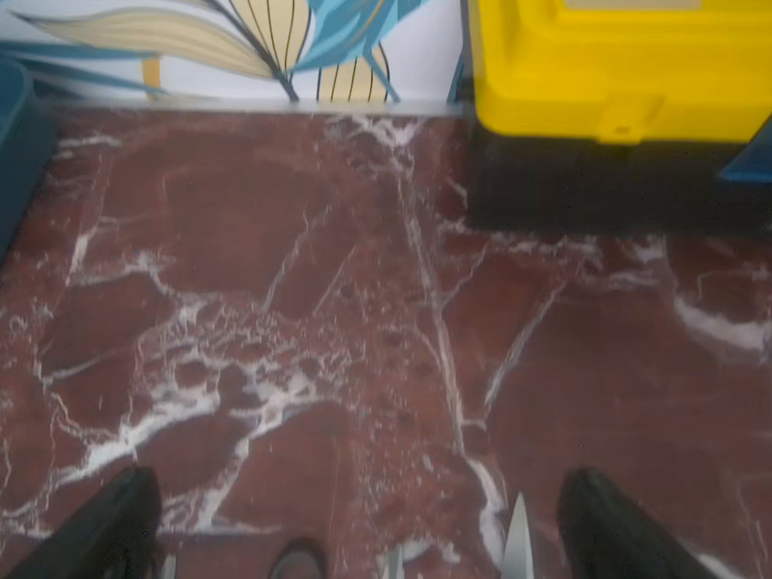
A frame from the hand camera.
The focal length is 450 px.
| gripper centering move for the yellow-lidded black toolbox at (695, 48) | 166 mm right and 66 mm up |
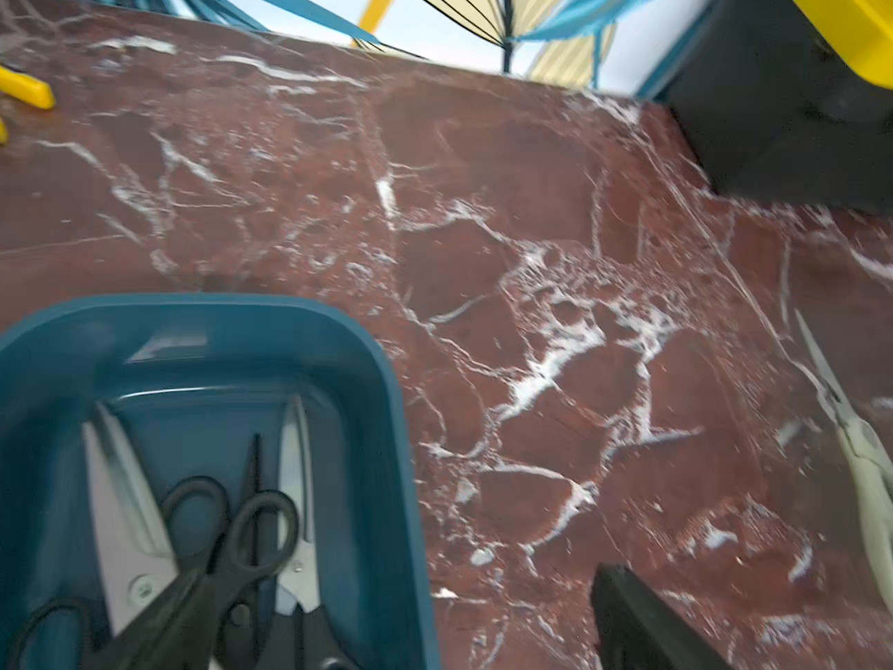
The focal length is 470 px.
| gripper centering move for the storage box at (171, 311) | 100 mm left and 1 mm up |
